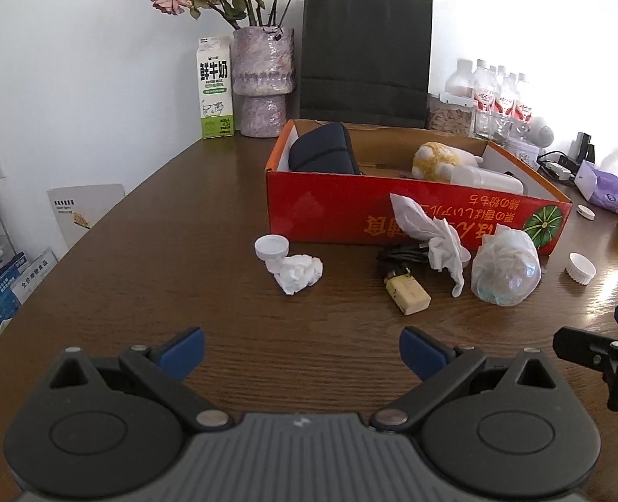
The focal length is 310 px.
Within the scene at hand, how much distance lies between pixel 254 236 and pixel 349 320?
13.8cm

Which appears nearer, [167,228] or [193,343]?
[193,343]

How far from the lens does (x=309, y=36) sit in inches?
19.27

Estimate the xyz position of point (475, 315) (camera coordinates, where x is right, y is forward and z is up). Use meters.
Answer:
(0.133, 0.214, -0.051)

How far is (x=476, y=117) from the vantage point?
55.0cm

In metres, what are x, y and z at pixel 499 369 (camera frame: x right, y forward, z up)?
(0.060, 0.077, -0.037)

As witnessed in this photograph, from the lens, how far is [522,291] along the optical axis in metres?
0.20

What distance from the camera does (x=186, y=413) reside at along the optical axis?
5.9 cm

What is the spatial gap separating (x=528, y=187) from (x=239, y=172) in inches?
16.50

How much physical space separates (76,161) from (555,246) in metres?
1.23

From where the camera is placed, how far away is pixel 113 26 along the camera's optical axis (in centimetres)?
53.7

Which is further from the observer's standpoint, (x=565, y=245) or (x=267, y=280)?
(x=565, y=245)

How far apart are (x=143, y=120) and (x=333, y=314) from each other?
0.80 metres

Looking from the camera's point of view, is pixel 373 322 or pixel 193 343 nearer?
pixel 193 343

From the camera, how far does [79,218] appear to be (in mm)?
909

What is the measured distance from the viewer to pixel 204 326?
20.7cm

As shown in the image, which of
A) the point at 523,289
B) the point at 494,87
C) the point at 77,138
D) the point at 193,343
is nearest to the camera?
the point at 193,343

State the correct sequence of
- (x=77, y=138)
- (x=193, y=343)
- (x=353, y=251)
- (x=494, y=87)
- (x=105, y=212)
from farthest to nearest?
(x=105, y=212) → (x=77, y=138) → (x=494, y=87) → (x=353, y=251) → (x=193, y=343)

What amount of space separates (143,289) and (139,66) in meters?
0.72

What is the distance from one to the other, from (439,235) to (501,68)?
0.62 metres

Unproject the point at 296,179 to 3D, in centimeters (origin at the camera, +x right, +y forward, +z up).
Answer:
(-1.0, 24.8, 5.9)

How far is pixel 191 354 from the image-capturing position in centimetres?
11.8

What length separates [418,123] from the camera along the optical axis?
0.56 meters
